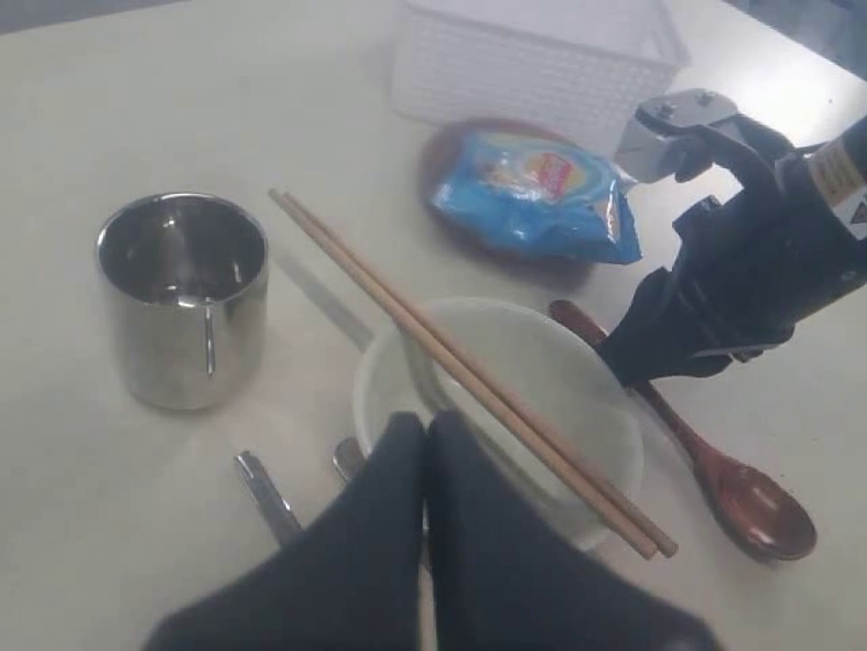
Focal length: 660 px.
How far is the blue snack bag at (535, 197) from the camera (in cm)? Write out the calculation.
Actual size ~ 12.5 cm
Edge pixels: (440, 182), (630, 213)
Size in the image = sqrt((630 - 440)**2 + (213 - 182)**2) = 193 px
Distance = focal length * actual size / size in the image = 660 * 12.5 / 193 = 42.7 cm
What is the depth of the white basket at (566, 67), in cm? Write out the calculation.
Actual size ~ 21.4 cm
Edge pixels: (393, 77), (672, 77)
Size in the image = 672 - 393 = 279 px
Distance = focal length * actual size / size in the image = 660 * 21.4 / 279 = 50.6 cm
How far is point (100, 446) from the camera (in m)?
0.32
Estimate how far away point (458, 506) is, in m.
0.08
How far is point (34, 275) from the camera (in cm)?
37.8
